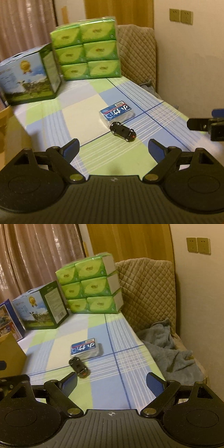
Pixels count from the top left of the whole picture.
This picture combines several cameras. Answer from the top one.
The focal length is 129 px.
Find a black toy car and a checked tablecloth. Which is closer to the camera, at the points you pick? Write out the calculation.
Black toy car: pixel (122, 131), depth ~ 31.4 cm
Checked tablecloth: pixel (89, 107), depth ~ 41.9 cm
Compare the depths: 31.4 < 41.9
Closer: black toy car
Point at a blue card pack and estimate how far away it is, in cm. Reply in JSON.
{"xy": [117, 112], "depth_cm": 34.5}
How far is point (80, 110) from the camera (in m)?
0.410
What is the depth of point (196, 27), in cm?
52.0
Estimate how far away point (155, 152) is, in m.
0.114
